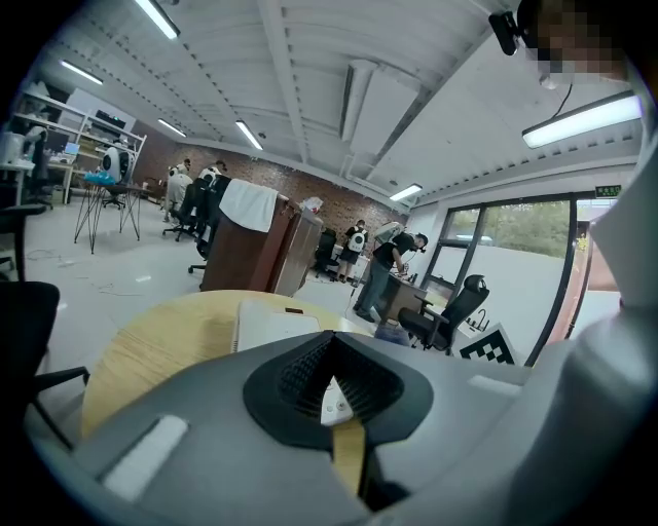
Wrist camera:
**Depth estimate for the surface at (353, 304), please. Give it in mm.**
2503

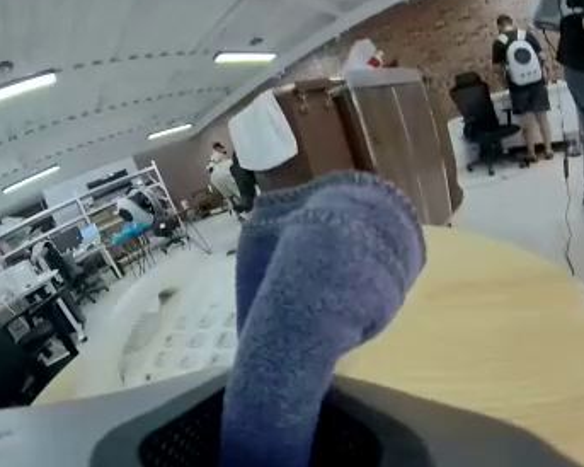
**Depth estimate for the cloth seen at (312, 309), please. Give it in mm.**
62

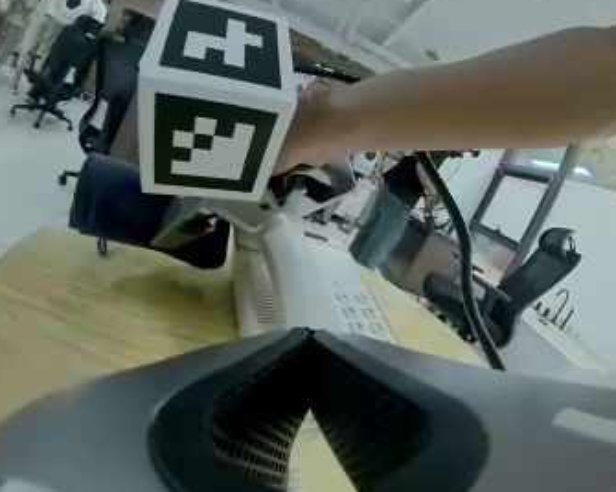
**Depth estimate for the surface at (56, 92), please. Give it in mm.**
1766

